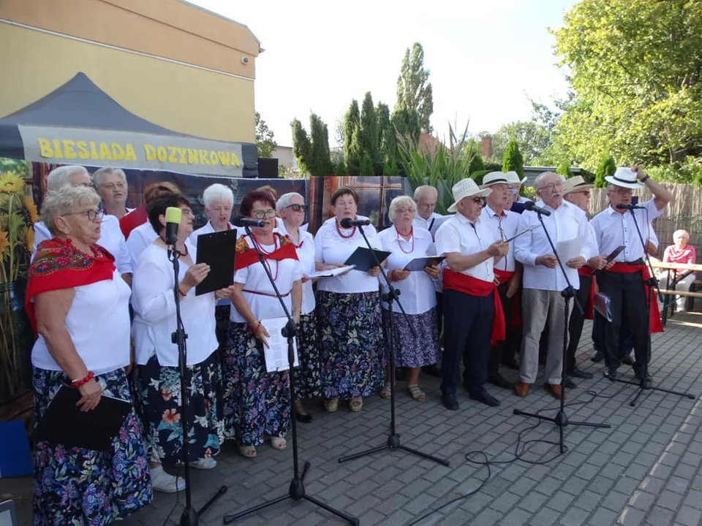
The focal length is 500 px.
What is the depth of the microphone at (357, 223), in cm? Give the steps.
Edge pixels: (339, 223), (370, 223)
True span parallel to the image plane: about 22.1 cm
Span in the image = 370 - 339 = 31 px
Distance from the camera = focal length * true span / span in the image = 500 * 22.1 / 31 = 356.5 cm
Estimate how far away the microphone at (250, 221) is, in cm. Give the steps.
Edge pixels: (233, 219), (263, 226)
True span parallel to the image plane: about 18.0 cm
Span in the image = sqrt((263 - 233)^2 + (226 - 219)^2) = 31 px
Distance from the camera = focal length * true span / span in the image = 500 * 18.0 / 31 = 290.3 cm
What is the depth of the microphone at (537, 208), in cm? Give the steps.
Edge pixels: (523, 203), (551, 212)
True span parallel to the image plane: about 22.0 cm
Span in the image = sqrt((551 - 523)^2 + (212 - 203)^2) = 29 px
Distance from the camera = focal length * true span / span in the image = 500 * 22.0 / 29 = 379.3 cm
